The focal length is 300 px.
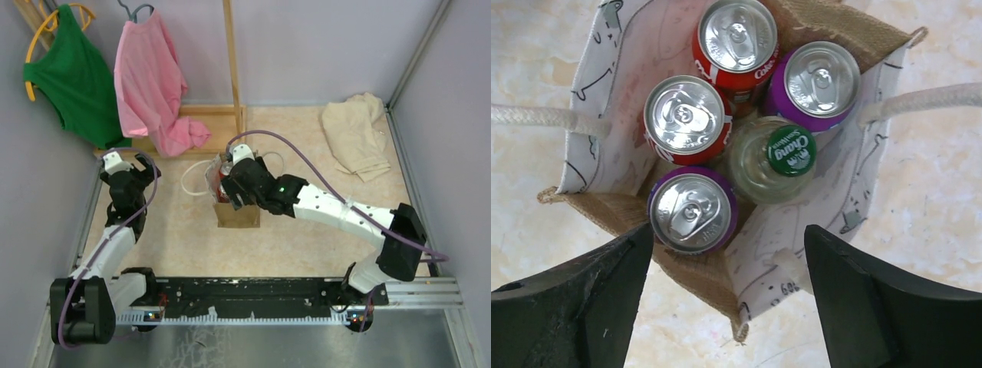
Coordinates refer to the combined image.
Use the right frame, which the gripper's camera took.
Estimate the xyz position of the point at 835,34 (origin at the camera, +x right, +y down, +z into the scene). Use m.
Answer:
(0.066, -0.101, 0.198)

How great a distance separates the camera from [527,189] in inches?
12.07

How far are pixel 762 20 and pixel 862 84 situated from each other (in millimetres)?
84

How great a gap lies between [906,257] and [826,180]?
0.167 meters

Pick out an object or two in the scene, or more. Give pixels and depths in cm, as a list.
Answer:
- green cap (790,151): 15.1 cm
- small tan-brown canvas bag (698,280): 18.1 cm

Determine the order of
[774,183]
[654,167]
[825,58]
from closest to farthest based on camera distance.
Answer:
[774,183], [825,58], [654,167]

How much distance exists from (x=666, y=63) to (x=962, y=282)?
383 millimetres

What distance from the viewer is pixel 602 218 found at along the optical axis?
0.170m

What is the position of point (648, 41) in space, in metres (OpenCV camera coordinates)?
(-0.060, -0.099, 0.203)

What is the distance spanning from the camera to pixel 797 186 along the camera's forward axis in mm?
191

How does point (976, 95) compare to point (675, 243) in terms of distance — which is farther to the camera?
point (675, 243)

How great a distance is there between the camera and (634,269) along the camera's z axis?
12.4 cm

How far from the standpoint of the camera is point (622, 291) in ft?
0.356

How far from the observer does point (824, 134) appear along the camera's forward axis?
0.264m

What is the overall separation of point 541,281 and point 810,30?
0.672ft

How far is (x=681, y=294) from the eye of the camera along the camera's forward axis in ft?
1.033

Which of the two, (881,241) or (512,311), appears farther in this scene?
(881,241)

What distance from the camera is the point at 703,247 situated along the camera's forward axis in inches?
8.02
